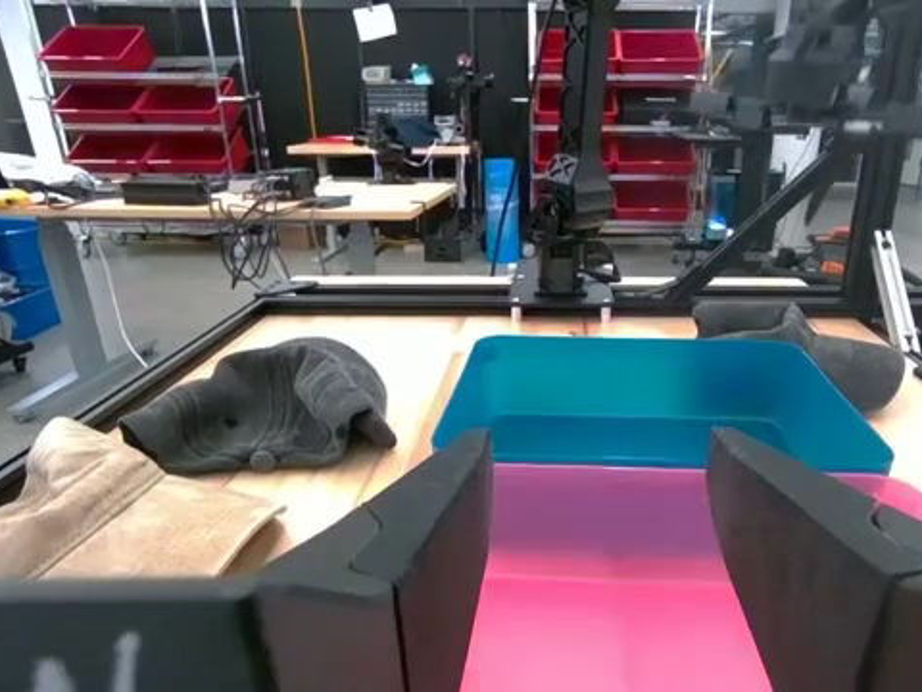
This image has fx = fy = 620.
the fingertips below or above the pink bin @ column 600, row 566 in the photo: above
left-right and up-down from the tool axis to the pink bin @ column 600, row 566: right: 0.7 inches; down: 7.0 inches
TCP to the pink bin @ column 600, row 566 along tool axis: 7.5 inches
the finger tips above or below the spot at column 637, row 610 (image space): above
